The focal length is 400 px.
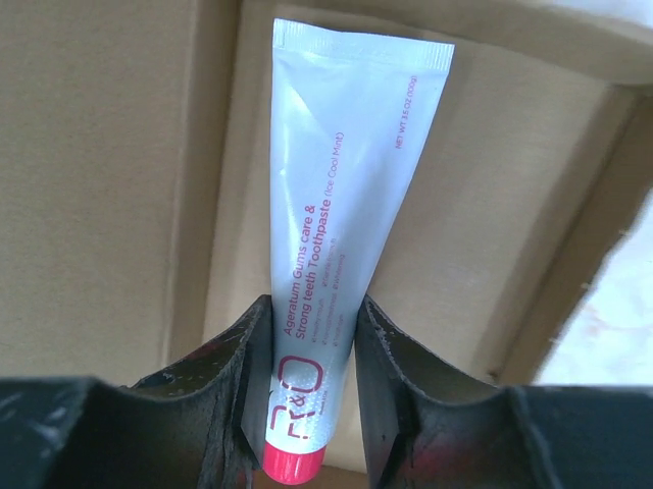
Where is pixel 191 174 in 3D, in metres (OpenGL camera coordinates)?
(-0.049, 0.027, -0.145)

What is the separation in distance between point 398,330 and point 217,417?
0.180 ft

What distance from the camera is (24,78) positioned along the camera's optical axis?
0.443ft

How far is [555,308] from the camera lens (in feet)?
0.52

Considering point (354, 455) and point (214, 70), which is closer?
point (214, 70)

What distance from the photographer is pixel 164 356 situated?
17.7 cm

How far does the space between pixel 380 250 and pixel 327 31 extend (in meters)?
0.06

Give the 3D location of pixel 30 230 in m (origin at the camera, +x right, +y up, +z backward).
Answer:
(-0.118, 0.007, -0.157)

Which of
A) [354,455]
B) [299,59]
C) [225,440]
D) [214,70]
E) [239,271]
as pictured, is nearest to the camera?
[225,440]

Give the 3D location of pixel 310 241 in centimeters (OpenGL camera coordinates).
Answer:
(-0.5, 0.2, -11.8)

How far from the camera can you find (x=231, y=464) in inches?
2.93

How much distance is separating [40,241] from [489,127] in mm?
175

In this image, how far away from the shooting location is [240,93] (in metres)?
0.13

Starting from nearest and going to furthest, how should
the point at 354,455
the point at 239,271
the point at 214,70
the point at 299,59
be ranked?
the point at 299,59 → the point at 214,70 → the point at 239,271 → the point at 354,455

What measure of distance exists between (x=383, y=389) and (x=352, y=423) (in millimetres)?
130

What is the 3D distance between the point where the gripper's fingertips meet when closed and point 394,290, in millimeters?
33

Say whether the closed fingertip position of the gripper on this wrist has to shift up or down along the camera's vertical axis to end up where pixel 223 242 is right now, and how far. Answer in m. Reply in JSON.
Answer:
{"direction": "up", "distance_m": 0.022}

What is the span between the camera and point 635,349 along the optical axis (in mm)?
165

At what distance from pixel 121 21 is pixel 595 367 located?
0.732 ft

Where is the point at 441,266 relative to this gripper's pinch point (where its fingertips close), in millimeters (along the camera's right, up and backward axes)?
(48, 13, -5)

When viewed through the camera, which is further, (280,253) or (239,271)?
(239,271)

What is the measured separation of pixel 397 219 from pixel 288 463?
0.323 ft

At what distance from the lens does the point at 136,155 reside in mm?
143

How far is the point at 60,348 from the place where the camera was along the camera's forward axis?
178 mm

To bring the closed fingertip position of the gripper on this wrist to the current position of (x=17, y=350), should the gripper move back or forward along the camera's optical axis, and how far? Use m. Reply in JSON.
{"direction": "forward", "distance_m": 0.031}

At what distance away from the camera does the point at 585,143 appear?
0.14 metres

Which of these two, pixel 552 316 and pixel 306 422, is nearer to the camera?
pixel 306 422
